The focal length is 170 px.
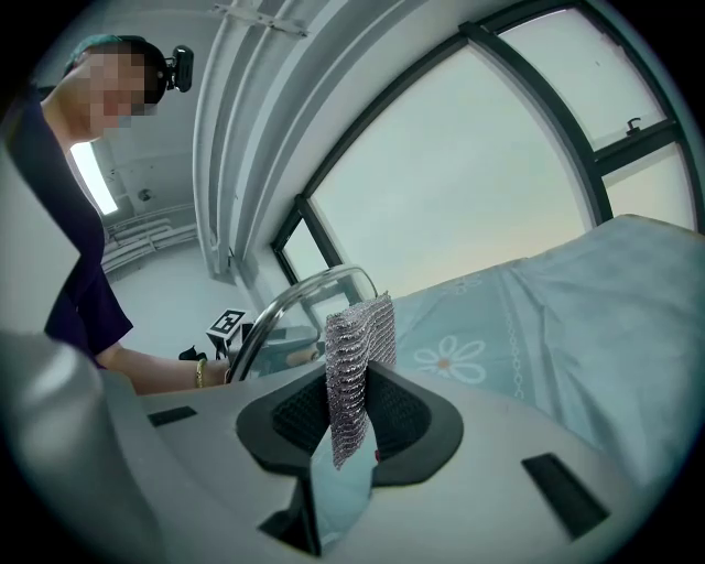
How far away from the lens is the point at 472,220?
0.713 metres

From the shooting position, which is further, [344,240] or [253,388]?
[344,240]

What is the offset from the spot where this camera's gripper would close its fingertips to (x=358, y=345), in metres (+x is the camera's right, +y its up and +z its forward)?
(0.011, 0.018, -0.022)

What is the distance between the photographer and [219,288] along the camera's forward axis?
91.44 inches

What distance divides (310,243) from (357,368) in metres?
1.653

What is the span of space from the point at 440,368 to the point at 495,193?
2.764 ft

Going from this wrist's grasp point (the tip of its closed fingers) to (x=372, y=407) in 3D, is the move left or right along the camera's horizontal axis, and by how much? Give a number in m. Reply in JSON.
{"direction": "right", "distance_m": 0.021}

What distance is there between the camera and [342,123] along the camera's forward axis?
808 mm

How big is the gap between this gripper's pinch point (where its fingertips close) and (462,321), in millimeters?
357

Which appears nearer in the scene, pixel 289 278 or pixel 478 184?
pixel 478 184

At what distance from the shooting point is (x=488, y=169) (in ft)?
1.842

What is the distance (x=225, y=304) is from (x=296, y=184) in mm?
2274

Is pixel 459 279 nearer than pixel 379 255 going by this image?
Yes

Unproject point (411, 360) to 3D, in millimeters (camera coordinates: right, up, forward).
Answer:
(126, -169, 312)

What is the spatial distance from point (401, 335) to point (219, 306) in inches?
114.23

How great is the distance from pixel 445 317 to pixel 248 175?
5.169ft

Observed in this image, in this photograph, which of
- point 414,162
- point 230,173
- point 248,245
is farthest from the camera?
point 248,245

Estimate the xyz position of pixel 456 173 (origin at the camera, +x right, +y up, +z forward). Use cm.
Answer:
(53.4, 53.0, 66.9)

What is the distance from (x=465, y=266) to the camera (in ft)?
2.681

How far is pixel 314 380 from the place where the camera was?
0.253 ft

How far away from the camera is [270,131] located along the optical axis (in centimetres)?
81.7

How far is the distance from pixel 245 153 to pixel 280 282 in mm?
1501

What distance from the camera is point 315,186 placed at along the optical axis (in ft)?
4.252

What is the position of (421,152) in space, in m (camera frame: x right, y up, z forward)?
(0.384, 0.682, 0.731)

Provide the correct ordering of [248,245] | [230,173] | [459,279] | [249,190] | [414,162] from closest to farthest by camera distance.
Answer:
[459,279]
[414,162]
[230,173]
[249,190]
[248,245]

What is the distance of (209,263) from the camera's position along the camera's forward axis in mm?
1989

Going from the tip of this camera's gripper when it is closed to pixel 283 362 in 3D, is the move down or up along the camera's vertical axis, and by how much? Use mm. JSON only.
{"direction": "down", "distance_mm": 79}
